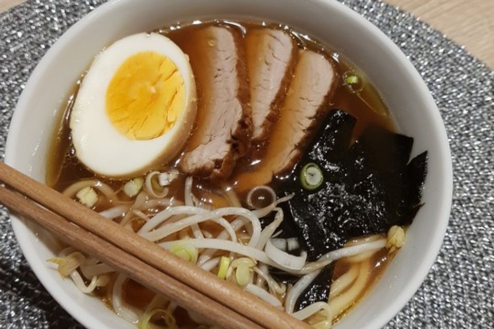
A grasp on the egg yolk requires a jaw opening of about three centimetres.
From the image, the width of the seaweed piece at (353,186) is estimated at six centimetres.
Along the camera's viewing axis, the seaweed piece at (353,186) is thirty-two centimetres out.
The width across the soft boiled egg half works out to four centimetres.
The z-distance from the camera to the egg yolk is thirty-three centimetres.
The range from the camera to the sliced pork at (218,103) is thirty-three centimetres.
